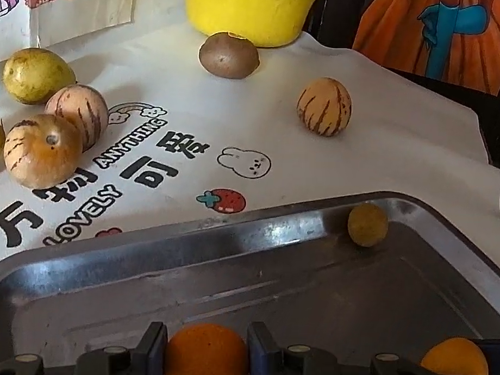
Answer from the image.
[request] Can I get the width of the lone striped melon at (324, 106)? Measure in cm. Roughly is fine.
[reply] Approx. 5 centimetres.
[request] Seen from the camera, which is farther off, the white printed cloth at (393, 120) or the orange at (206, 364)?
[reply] The white printed cloth.
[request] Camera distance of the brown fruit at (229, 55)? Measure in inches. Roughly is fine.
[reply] Approx. 16 inches.
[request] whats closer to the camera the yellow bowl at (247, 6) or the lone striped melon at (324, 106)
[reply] The lone striped melon.
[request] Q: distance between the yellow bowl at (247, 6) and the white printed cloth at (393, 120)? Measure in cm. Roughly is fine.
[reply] Approx. 23 centimetres.
